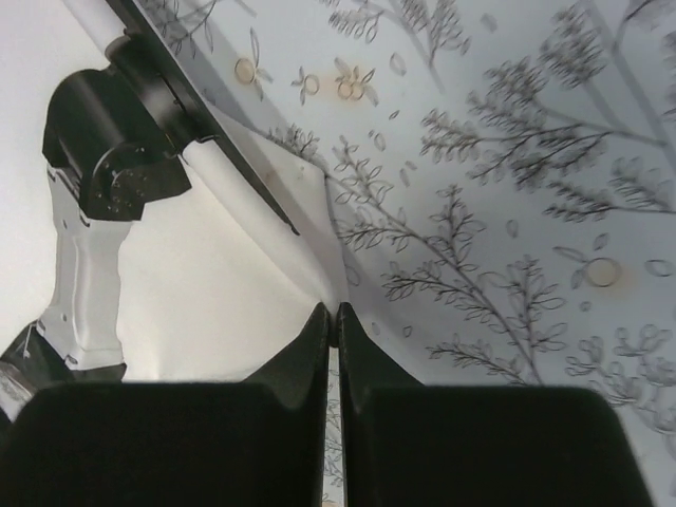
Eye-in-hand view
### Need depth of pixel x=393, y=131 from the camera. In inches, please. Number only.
5.2

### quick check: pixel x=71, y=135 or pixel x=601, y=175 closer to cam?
pixel x=601, y=175

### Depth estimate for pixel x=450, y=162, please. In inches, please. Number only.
5.1

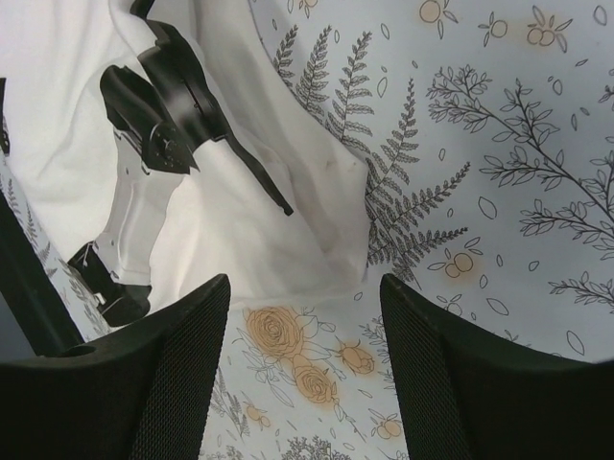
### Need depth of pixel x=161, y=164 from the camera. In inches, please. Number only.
7.9

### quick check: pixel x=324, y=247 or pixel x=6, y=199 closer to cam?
pixel x=324, y=247

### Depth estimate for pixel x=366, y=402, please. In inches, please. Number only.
8.6

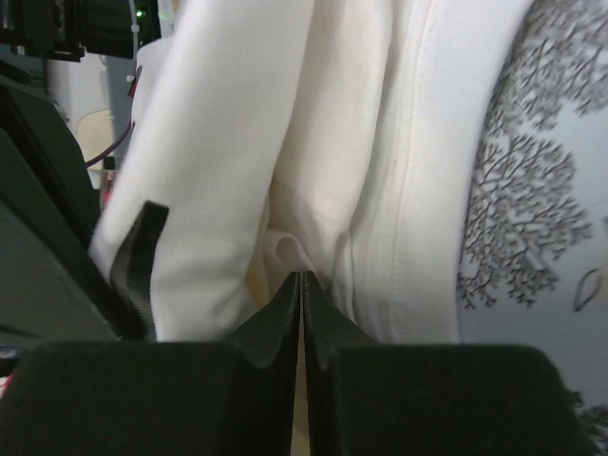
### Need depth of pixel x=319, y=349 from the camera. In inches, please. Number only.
2.9

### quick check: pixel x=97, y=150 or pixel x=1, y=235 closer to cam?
pixel x=1, y=235

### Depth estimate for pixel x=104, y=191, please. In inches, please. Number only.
33.3

